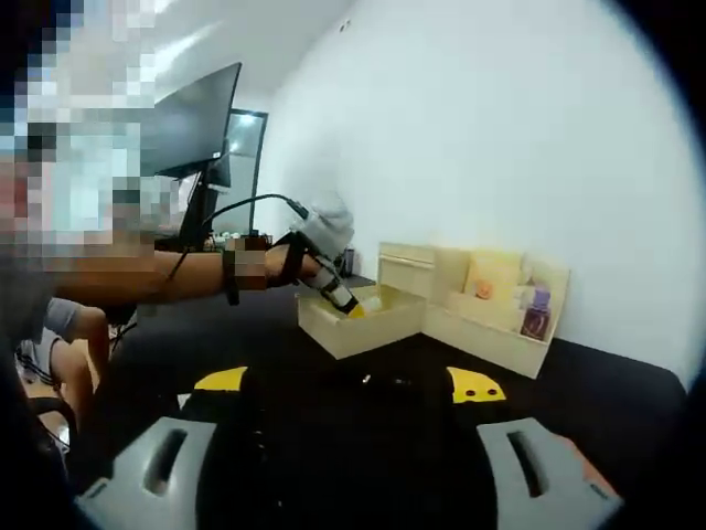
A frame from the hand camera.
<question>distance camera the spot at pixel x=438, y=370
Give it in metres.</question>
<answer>0.260m.</answer>
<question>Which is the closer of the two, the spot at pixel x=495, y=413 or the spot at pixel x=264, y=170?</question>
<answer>The spot at pixel x=495, y=413.</answer>
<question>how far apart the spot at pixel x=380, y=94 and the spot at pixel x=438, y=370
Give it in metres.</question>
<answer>0.929m.</answer>
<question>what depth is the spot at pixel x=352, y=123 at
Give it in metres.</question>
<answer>0.882m.</answer>
